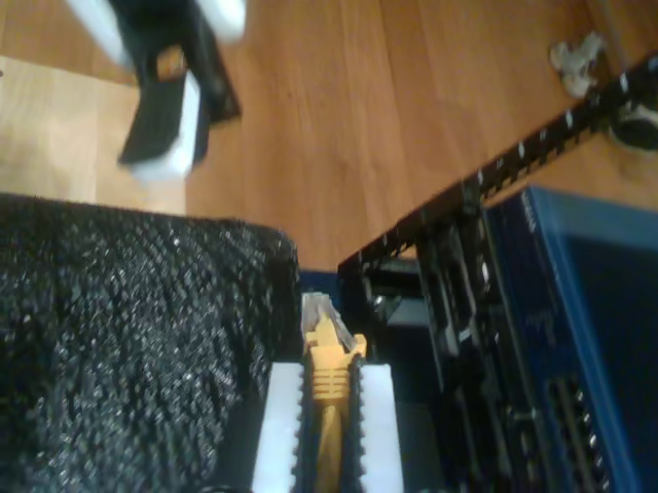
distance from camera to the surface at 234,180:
1.68 metres.
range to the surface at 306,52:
2.02 metres.
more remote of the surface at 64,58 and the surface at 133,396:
The surface at 64,58.
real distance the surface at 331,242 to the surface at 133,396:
1.32 metres.
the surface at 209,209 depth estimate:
1.61 metres.
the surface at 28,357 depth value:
0.43 metres.
